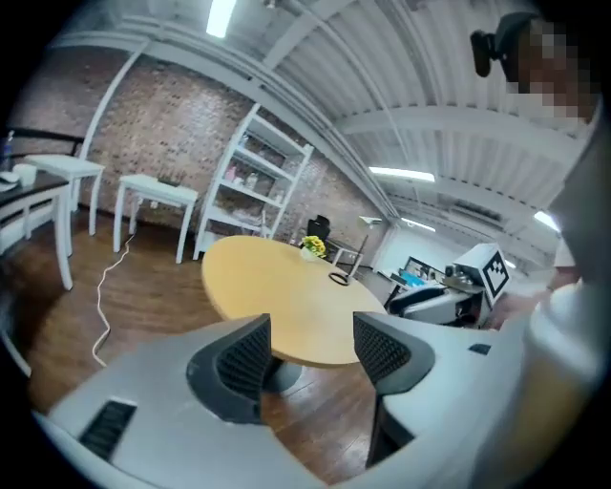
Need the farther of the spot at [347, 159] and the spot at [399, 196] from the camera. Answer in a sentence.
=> The spot at [399, 196] is more distant.
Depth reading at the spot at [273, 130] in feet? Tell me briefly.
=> Close to 5.1 feet.
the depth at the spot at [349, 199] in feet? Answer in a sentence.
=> The camera is 13.0 feet from the spot at [349, 199].
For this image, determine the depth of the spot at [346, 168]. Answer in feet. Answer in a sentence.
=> That's 11.1 feet.
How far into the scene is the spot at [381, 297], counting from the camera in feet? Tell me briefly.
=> Around 10.7 feet.
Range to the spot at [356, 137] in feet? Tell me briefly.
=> 8.7 feet from the camera.
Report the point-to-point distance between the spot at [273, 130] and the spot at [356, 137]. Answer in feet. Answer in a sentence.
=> They're about 6.7 feet apart.
